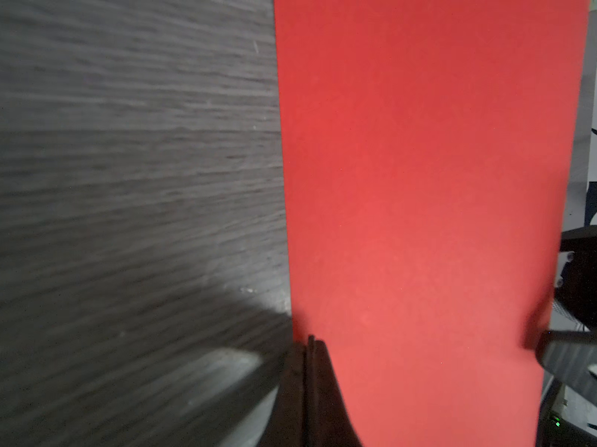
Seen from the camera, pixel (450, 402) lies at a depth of 11 centimeters.
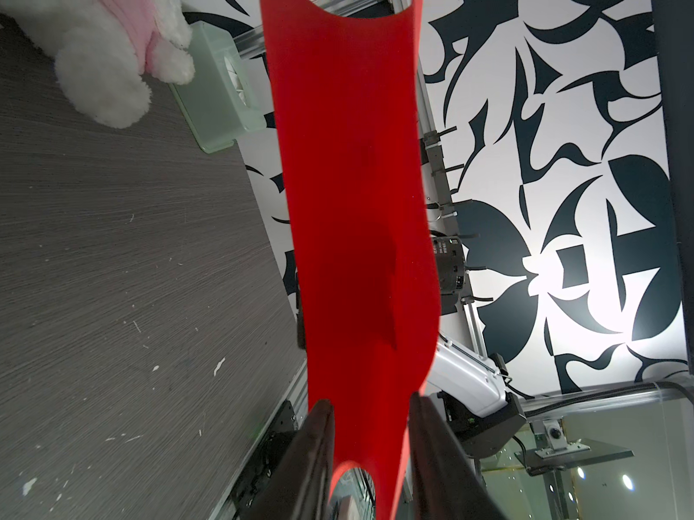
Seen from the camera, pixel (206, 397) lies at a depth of 47 centimeters.
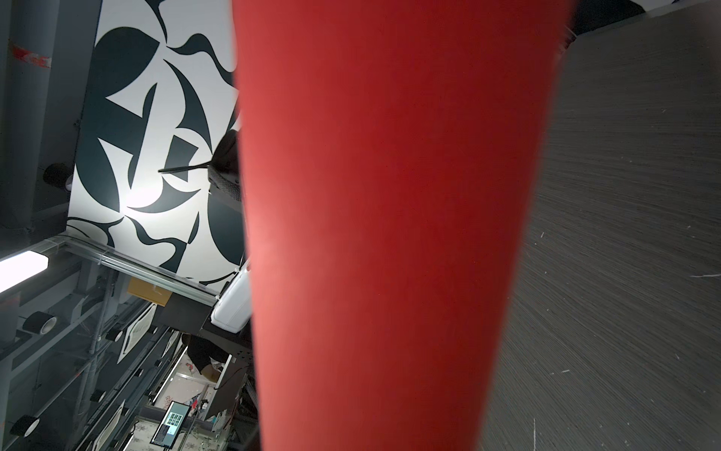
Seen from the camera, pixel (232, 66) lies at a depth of 58 centimeters.
